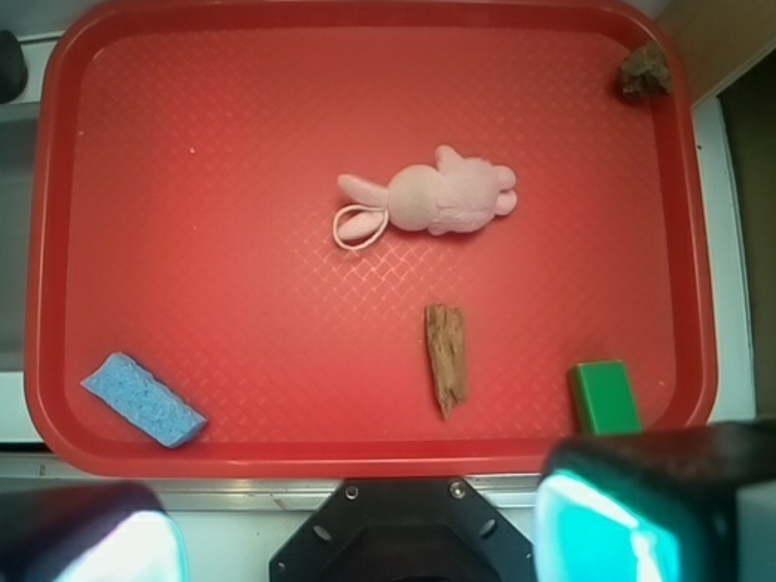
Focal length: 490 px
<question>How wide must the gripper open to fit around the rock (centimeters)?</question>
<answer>3.0</answer>
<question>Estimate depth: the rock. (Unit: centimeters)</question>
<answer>28.9</answer>
